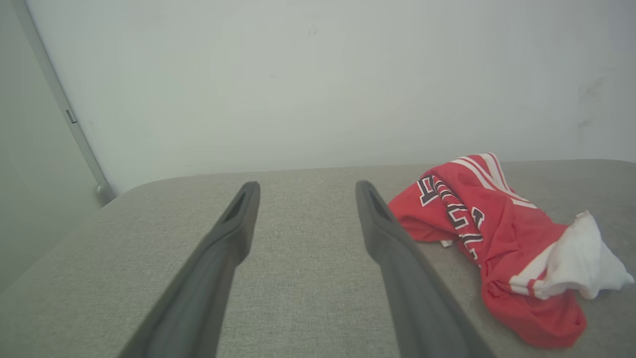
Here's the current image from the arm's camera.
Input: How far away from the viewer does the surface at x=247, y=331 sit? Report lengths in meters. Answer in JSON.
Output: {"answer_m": 0.205}
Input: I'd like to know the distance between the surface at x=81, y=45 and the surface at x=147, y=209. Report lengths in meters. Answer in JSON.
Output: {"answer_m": 0.501}
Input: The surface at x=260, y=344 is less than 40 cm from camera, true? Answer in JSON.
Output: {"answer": true}
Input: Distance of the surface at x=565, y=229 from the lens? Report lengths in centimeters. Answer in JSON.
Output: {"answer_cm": 21.3}
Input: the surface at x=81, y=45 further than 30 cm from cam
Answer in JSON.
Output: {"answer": true}
